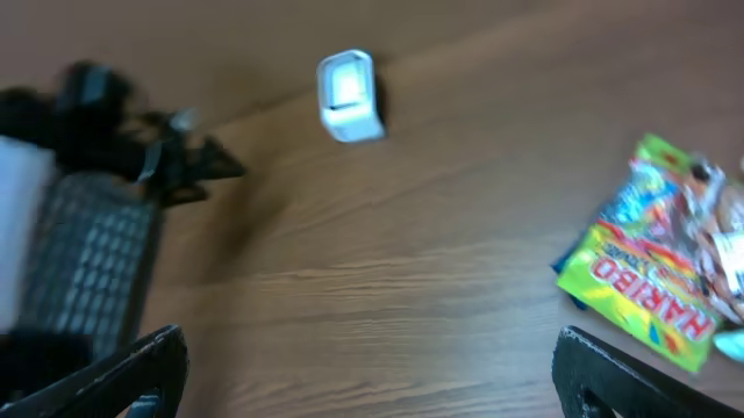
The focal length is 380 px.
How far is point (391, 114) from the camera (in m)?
0.64
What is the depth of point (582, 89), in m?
0.50
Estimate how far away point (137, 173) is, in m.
0.49
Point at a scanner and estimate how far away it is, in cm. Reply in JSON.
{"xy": [348, 94], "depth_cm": 60.6}
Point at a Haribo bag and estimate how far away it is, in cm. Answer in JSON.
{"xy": [651, 279], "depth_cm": 35.4}
